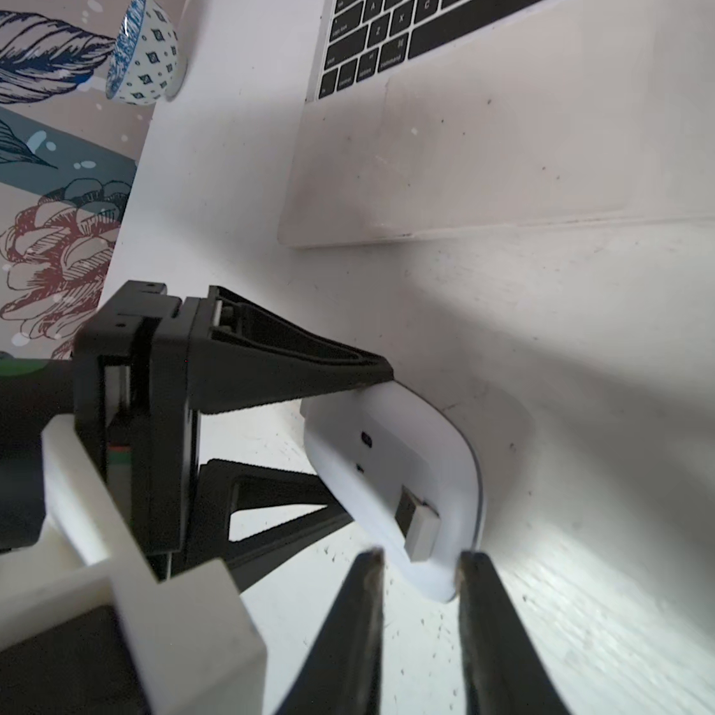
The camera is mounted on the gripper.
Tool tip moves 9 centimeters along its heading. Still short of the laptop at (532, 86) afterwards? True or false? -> True.
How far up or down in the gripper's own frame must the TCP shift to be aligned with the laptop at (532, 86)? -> Up: 9.2 centimeters.
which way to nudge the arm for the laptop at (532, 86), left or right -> right
